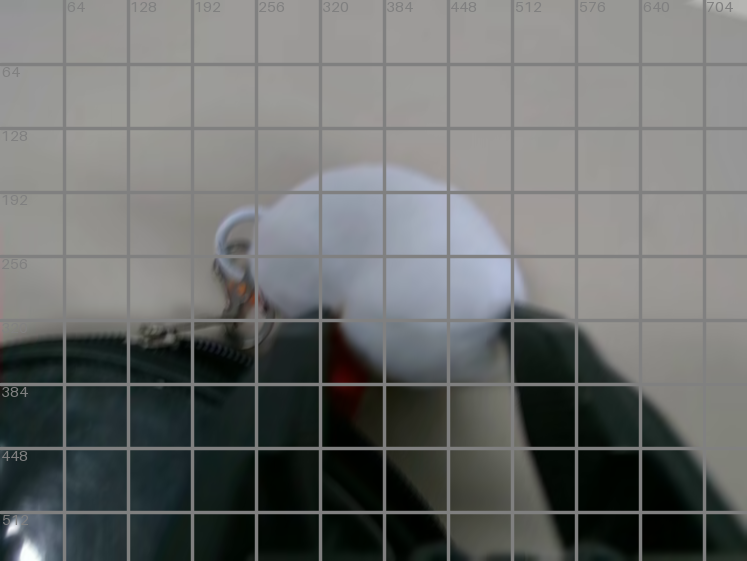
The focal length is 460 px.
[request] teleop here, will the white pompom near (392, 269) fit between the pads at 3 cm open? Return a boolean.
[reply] false
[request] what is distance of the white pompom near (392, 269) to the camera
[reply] 9.5 cm
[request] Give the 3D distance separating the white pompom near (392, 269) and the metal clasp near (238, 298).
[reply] 5.1 cm
